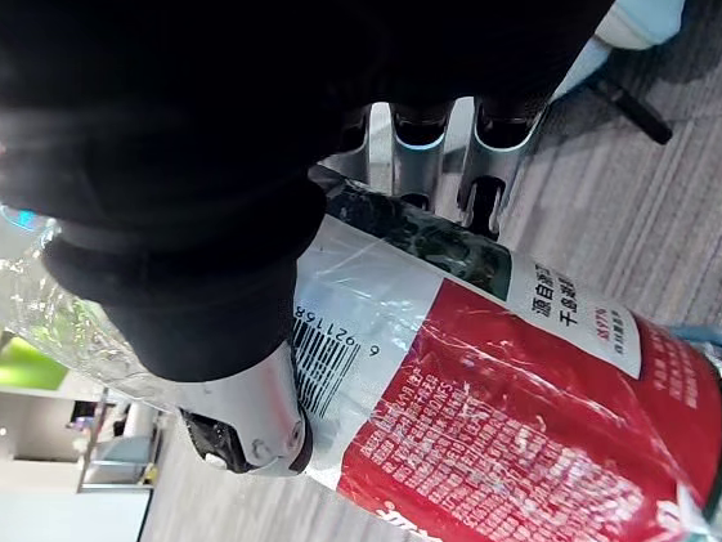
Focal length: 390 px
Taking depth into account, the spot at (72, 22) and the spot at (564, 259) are 67.7 centimeters apart.
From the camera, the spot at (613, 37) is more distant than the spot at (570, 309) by 46.7 centimeters.
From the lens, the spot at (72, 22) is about 3.9 centimeters away.
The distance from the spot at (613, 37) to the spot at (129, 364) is 70.5 centimeters.
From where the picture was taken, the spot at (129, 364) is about 9.4 centimeters away.
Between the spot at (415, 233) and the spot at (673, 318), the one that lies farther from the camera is the spot at (673, 318).
